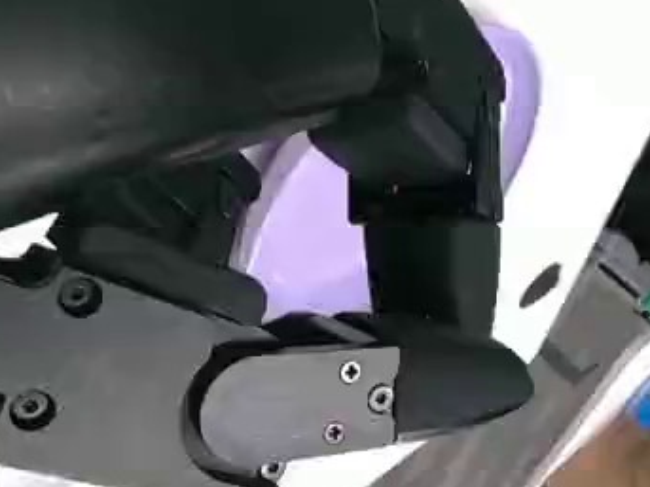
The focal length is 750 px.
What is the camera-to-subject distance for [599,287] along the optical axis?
965 mm

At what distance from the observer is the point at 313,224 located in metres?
0.385

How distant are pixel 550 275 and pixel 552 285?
2.8 cm

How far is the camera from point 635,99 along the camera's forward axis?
0.573 meters

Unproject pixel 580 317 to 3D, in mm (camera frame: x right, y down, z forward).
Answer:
(365, 105, 1034)

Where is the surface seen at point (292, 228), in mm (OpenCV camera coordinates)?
(-15, -7, 374)

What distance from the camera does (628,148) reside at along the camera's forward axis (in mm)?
632

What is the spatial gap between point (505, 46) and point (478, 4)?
0.081 ft

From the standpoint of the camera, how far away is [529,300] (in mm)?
727

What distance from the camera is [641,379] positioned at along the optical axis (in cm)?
115.0

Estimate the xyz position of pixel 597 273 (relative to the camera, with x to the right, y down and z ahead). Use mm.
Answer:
(357, 39, 950)

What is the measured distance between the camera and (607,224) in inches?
35.47

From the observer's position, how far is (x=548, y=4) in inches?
15.89

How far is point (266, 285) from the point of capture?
0.386 metres
